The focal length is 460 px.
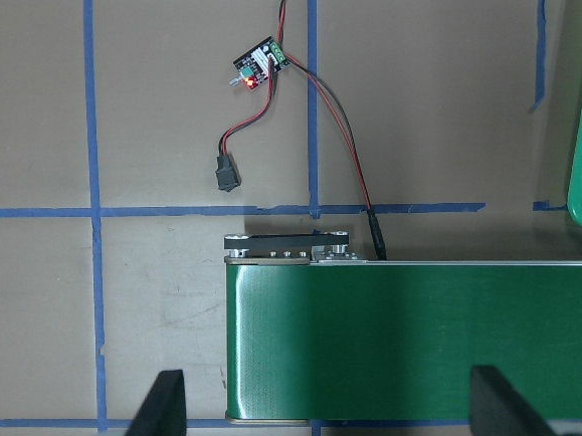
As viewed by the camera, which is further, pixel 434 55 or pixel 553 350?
pixel 434 55

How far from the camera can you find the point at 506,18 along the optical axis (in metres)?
0.495

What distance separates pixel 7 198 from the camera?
0.517 metres

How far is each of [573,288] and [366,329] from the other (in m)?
0.199

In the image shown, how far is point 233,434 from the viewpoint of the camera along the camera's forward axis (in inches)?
20.95

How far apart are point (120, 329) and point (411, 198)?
35.7 cm

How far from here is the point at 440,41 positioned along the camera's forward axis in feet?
1.634

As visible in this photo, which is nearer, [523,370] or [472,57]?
[523,370]

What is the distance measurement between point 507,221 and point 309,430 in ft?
1.054

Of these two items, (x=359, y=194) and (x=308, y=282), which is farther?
(x=359, y=194)

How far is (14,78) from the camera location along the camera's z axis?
0.507 meters

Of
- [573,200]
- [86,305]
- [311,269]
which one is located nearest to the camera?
[311,269]

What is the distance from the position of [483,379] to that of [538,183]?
0.437m

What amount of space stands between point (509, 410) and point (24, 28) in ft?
1.896

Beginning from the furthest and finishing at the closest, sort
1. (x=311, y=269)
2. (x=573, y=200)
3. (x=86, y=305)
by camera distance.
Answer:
(x=86, y=305), (x=573, y=200), (x=311, y=269)

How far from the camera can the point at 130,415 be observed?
0.533 m

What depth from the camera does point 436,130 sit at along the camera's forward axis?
0.505 meters

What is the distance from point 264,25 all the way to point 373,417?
1.367 ft

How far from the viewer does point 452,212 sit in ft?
1.677

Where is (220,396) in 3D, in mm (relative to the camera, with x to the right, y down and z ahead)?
(-80, 202, 529)

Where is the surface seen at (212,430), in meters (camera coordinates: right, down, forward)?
(-0.089, 0.241, 0.532)

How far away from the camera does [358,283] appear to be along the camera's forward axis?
0.440 m

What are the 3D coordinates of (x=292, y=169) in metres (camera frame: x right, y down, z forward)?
(0.001, -0.054, 0.510)
